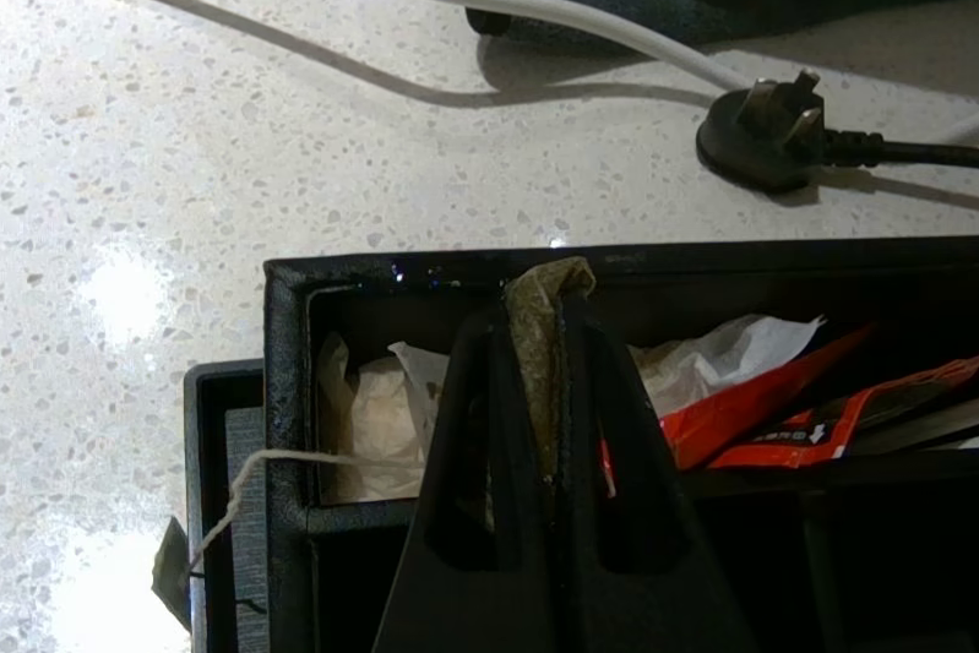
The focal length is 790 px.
Width-wise, the black plug at <759, 136> comes in at 4.0 centimeters.
From the lens, the black plug at <759, 136> is about 25.2 centimeters away.
